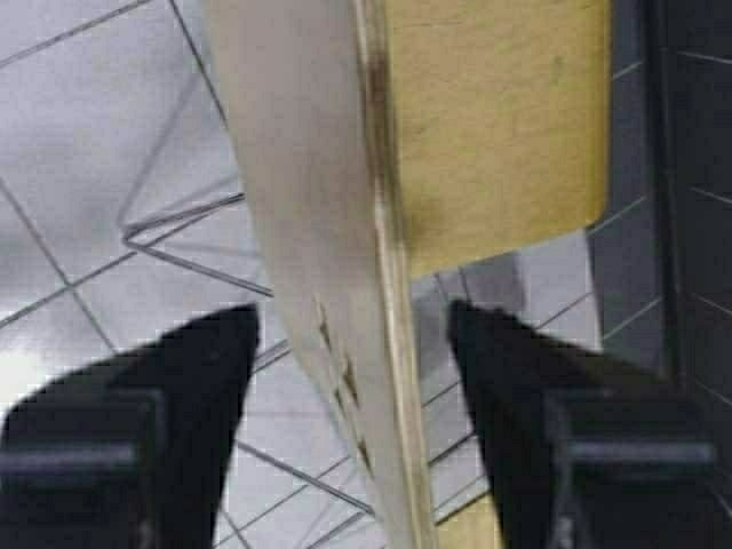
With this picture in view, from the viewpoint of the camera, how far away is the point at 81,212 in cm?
100.7

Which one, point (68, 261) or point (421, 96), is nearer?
point (421, 96)

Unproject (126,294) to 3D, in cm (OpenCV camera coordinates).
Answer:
(-34.9, -0.5, 109.4)

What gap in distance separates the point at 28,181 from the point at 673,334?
154.8 centimetres

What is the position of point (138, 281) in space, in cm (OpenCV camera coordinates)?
(-33.1, -2.3, 109.5)

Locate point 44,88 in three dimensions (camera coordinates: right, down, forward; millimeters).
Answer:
(-394, -254, 922)

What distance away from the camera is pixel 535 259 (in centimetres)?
150.2

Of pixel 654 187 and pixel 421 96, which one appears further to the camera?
pixel 654 187

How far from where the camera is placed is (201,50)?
3.266 ft

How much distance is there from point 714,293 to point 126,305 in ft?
4.247

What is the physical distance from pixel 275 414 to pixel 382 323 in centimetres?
115.1

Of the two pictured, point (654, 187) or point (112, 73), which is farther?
point (654, 187)

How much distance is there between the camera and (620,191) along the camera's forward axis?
4.868 ft

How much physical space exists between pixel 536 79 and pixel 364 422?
0.549m

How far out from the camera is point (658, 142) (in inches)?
59.26

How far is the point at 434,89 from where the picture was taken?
28.24 inches

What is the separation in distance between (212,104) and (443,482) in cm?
96.5

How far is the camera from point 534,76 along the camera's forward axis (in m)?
0.756

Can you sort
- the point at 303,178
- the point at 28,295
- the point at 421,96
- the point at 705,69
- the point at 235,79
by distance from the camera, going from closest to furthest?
the point at 303,178, the point at 235,79, the point at 421,96, the point at 28,295, the point at 705,69

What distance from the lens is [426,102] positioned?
71.8cm

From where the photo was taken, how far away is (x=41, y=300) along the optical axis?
103.0 centimetres

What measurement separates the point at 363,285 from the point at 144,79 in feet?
2.715

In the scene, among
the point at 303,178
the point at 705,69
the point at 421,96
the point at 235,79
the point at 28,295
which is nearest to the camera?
the point at 303,178
